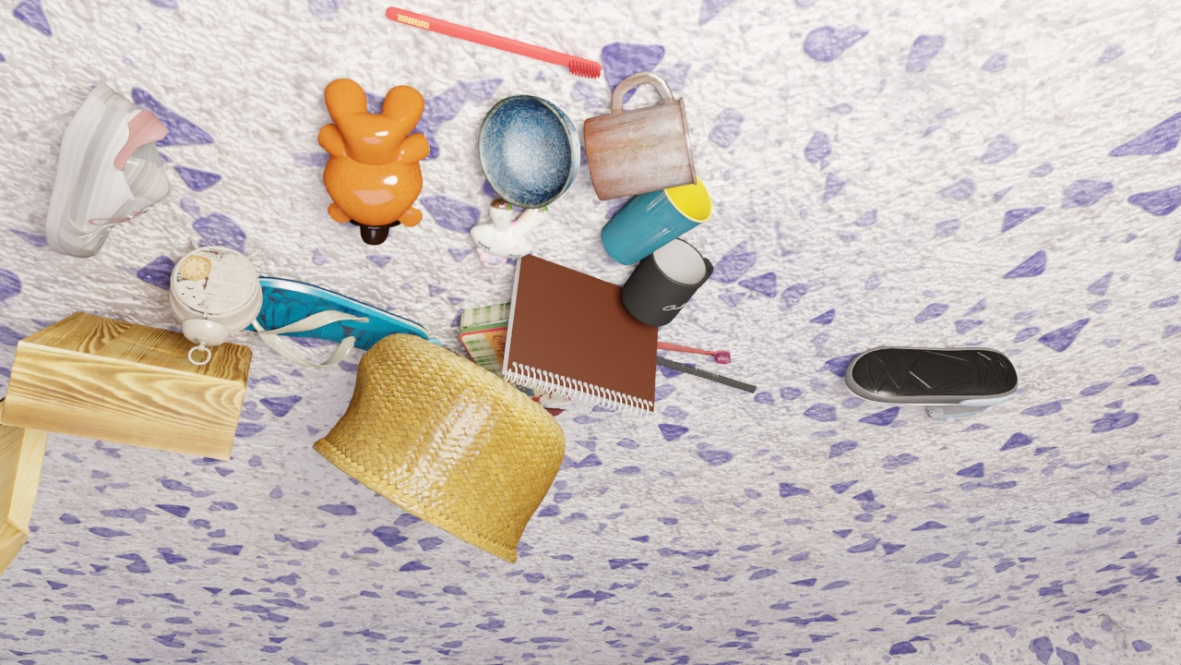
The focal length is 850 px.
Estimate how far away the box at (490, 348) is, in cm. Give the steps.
Edge pixels: (494, 304), (560, 411)
Physical size across the view ≈ 17.8 cm
Apparent size = √((560 − 494)² + (411 − 304)²) = 126 px
Distance = focal length × physical size / apparent size = 850 × 17.8 / 126 = 120.1 cm
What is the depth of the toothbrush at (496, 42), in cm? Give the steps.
Edge pixels: (385, 14), (601, 72)
Physical size across the view ≈ 21.4 cm
Apparent size = √((601 − 385)² + (72 − 14)²) = 224 px
Distance = focal length × physical size / apparent size = 850 × 21.4 / 224 = 81.2 cm
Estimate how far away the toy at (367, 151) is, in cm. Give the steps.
Edge pixels: (362, 89), (362, 239)
Physical size across the view ≈ 15.5 cm
Apparent size = 239 − 89 = 150 px
Distance = focal length × physical size / apparent size = 850 × 15.5 / 150 = 87.8 cm
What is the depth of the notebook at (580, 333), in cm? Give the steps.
Edge pixels: (520, 258), (652, 411)
Physical size across the view ≈ 25.5 cm
Apparent size = √((652 − 520)² + (411 − 258)²) = 202 px
Distance = focal length × physical size / apparent size = 850 × 25.5 / 202 = 107.3 cm
